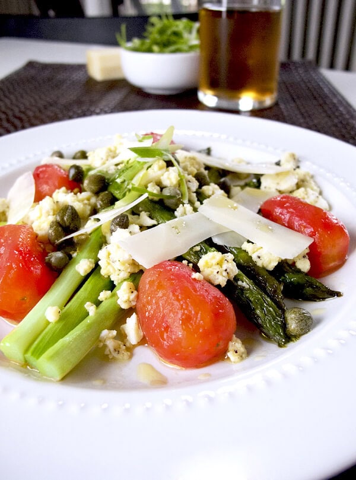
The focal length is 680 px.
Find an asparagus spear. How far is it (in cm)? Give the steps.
Location: (237, 286)
Edges: (144, 200), (289, 339)
Size in the image = √((289 − 144)² + (339 − 200)²) = 201 px
True size ≈ 7.1 cm
Distance from the camera = focal length × true size ÷ size in the image = 680 × 7.1 ÷ 201 = 24.0 cm
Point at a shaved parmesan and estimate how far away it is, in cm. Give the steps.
Location: (256, 227)
Edges: (203, 203), (303, 250)
Size in the image = √((303 − 203)² + (250 − 203)²) = 110 px
True size ≈ 4.1 cm
Distance from the camera = focal length × true size ÷ size in the image = 680 × 4.1 ÷ 110 = 25.3 cm
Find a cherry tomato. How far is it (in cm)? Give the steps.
Location: (183, 315)
Edges: (146, 270), (219, 358)
Size in the image = √((219 − 146)² + (358 − 270)²) = 114 px
True size ≈ 3.7 cm
Distance from the camera = focal length × true size ÷ size in the image = 680 × 3.7 ÷ 114 = 22.1 cm
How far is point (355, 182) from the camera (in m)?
0.296
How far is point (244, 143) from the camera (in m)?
0.343
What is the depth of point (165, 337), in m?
0.223
